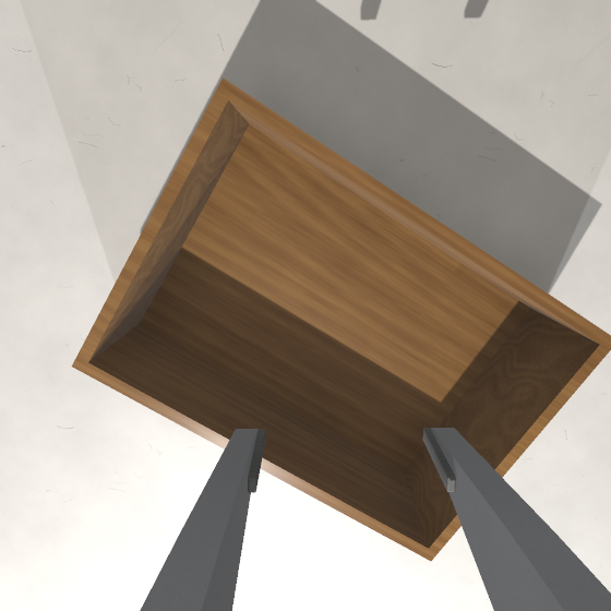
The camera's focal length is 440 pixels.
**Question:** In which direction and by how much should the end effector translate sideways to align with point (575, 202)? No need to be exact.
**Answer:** 17 cm to the right.

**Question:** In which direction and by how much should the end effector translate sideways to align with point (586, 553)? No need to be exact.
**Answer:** 23 cm to the right.

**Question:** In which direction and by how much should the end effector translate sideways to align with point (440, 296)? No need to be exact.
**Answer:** 8 cm to the right.

